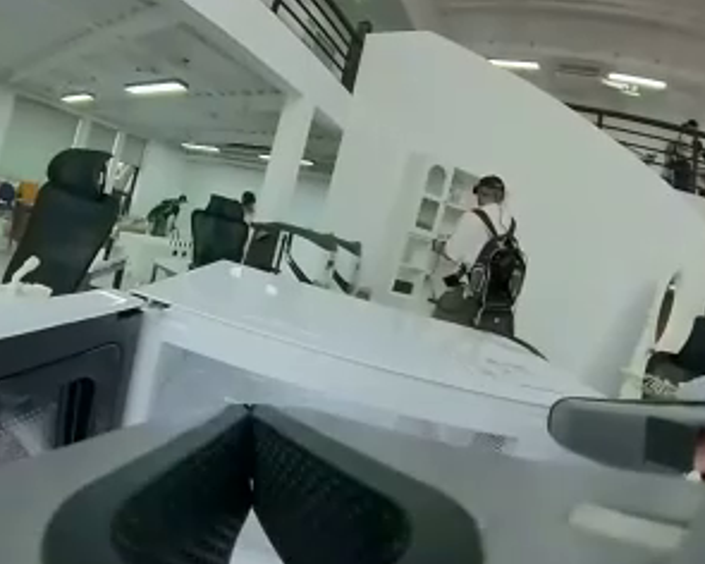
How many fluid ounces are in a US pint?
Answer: There are 16 fluid ounces in a US pint.
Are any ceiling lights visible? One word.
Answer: Yes
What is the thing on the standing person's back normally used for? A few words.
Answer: Carrying belongings
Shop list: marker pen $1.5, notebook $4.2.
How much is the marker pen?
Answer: The marker pen costs $1.5.
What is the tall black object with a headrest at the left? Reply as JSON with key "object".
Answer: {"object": "office chair"}
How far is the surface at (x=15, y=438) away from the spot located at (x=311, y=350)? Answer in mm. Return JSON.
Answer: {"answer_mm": 185}
